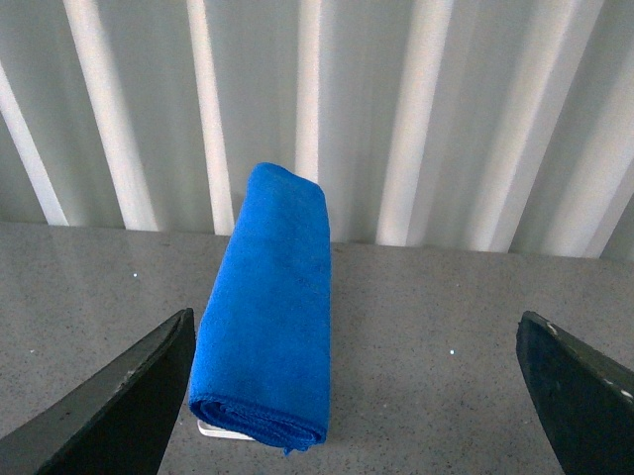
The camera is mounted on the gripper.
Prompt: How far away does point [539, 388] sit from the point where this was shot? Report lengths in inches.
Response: approximately 3.6 in

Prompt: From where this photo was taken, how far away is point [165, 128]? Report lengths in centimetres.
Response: approximately 61.8 cm

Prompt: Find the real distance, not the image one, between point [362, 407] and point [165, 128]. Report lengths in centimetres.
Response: approximately 49.8 cm

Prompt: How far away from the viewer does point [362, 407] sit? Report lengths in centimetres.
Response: approximately 40.4 cm

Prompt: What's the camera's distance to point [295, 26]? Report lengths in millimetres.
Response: approximately 516 mm

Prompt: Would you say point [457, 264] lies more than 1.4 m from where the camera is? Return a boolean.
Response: false

